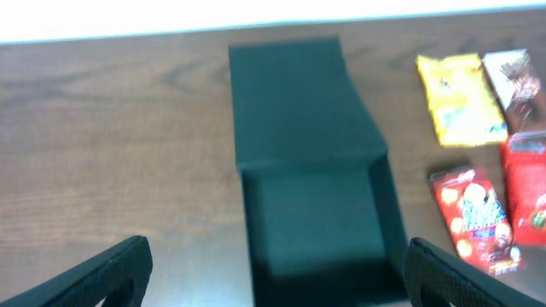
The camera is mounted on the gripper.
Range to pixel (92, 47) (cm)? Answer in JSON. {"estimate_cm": 48.0}
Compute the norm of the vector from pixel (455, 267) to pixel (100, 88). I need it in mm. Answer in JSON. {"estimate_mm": 533}
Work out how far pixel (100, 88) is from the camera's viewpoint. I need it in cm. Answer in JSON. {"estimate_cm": 45.9}
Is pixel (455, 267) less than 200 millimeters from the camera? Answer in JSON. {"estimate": true}
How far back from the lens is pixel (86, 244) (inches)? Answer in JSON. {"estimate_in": 15.4}
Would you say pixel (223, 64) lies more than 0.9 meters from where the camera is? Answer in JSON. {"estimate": false}
